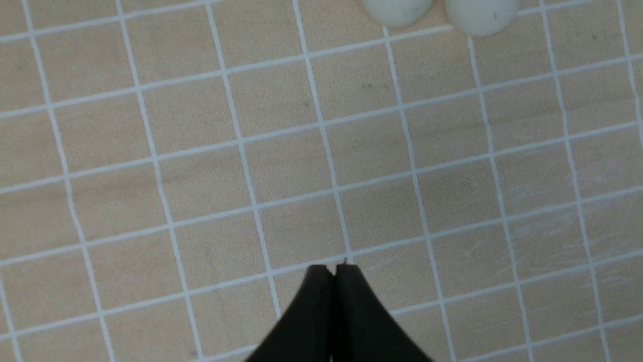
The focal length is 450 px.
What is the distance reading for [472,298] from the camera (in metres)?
0.275

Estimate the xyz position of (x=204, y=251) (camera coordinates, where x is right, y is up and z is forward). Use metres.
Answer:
(-0.068, -0.037, 0.258)

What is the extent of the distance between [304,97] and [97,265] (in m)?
0.148

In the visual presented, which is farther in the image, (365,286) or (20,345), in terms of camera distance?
(20,345)

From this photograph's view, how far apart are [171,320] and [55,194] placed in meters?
0.094

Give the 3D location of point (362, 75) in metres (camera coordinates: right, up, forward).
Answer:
(0.022, 0.065, 0.265)

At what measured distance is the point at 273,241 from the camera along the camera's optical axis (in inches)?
10.31

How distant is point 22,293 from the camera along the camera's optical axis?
249 millimetres

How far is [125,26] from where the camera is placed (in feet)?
0.824

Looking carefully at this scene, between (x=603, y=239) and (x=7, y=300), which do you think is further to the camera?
(x=603, y=239)

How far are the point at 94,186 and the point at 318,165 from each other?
124mm

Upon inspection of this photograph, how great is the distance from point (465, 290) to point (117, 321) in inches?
7.93

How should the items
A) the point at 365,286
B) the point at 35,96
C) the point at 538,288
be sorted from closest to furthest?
the point at 365,286 < the point at 35,96 < the point at 538,288

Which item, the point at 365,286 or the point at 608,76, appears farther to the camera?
the point at 608,76

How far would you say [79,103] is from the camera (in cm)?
24.9

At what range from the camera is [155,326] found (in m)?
0.256

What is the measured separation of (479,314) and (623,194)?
0.117 meters

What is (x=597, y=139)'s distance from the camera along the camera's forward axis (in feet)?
0.918

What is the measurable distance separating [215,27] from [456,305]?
21.5 cm

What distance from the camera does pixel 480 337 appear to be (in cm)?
27.6

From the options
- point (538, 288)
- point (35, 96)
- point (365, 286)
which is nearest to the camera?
point (365, 286)

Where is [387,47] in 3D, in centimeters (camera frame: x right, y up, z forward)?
(3.7, 8.1, 26.6)

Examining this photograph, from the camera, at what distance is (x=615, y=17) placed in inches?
10.98
